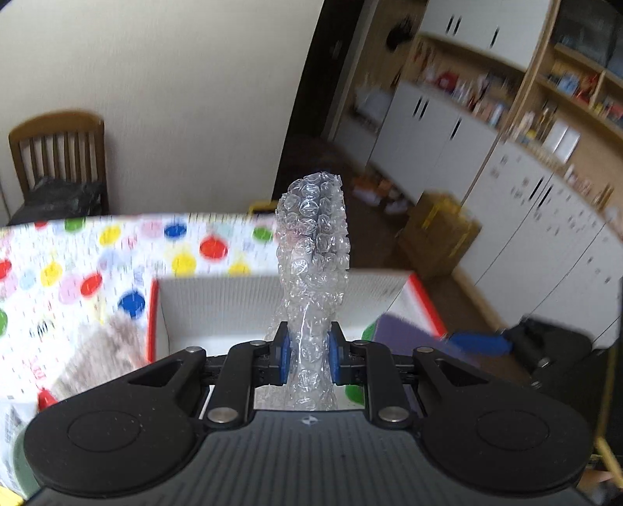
Q: From this vantage point, how far off is the cupboards near x=544, y=249? Reply in plain English.
A: I'd estimate 1211 millimetres.
Q: Depth to the white box near x=217, y=303, please. Reply in plain English.
A: That's 277 millimetres.
Q: Could you tell me how far apart the polka-dot cloth near x=116, y=249 and the white box near x=217, y=303 really are? Reply in plain English.
A: ~220 millimetres
Q: Let me know the depth of the polka-dot cloth near x=116, y=249. Reply in plain English.
A: Roughly 364 millimetres.
Q: Is the point at x=203, y=229 in excess of 200 millimetres from the lens?
A: Yes
Q: I want to know how far the point at x=454, y=51 is from the camera. Reply in plain English.
A: 1645 millimetres, roughly.
Q: Which is nearer in depth, the point at x=448, y=288 or the point at x=73, y=295? Reply in plain English.
A: The point at x=73, y=295, it seems.
Q: In this picture, how far from the camera is the point at x=345, y=71? Reply in plain English.
A: 2429 millimetres from the camera.
